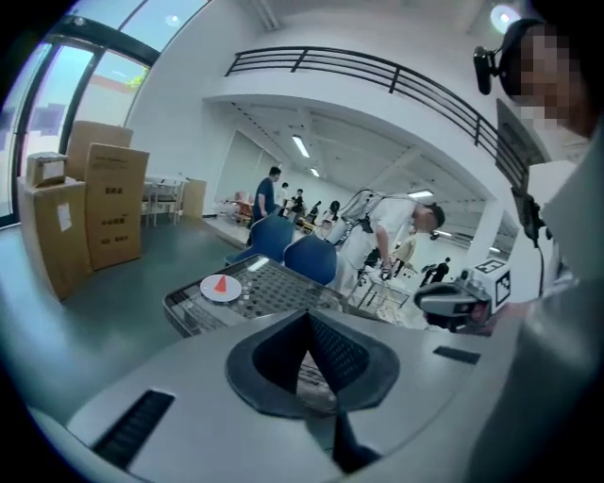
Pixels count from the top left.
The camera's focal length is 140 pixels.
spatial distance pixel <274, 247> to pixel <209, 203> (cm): 319
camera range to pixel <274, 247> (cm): 133
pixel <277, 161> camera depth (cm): 523
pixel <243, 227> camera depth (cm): 384
